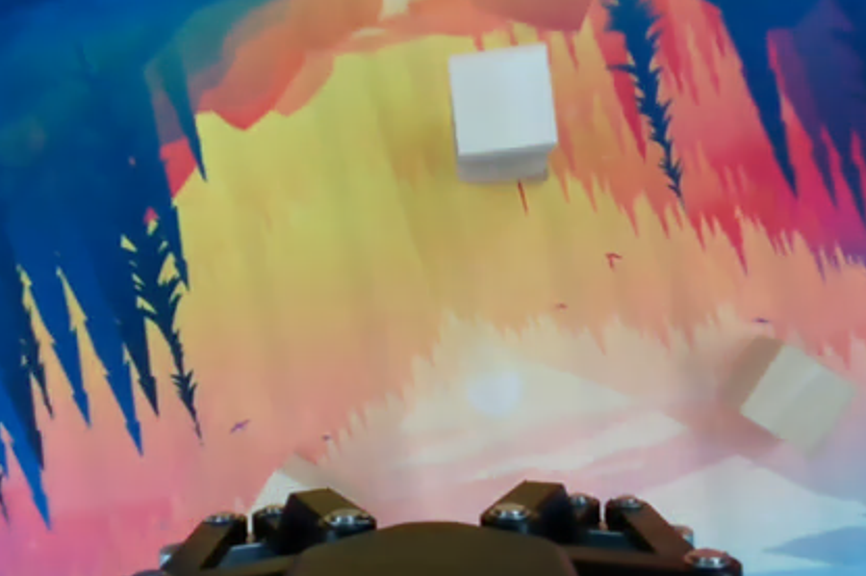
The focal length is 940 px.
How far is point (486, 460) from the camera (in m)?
0.353
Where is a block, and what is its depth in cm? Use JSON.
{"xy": [502, 102], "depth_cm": 26.7}
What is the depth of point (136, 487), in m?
0.361
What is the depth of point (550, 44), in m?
0.353
